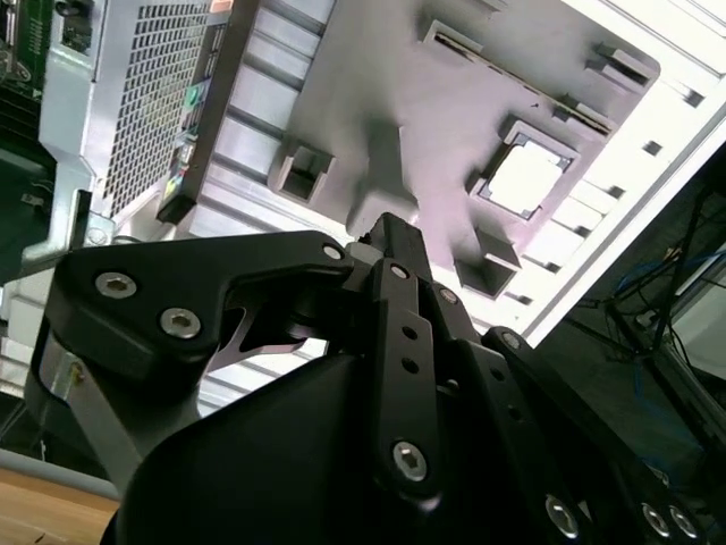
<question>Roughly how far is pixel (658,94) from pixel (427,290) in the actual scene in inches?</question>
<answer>11.7 inches.</answer>
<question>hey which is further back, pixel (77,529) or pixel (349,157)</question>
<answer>Pixel (77,529).</answer>
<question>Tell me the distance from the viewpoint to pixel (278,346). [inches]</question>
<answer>4.4 inches.</answer>
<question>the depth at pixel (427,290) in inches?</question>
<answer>5.1 inches.</answer>
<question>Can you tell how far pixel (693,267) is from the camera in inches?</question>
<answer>43.4 inches.</answer>
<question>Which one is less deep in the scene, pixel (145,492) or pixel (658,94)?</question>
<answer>Pixel (145,492).</answer>
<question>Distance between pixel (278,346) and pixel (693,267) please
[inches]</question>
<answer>51.2 inches.</answer>
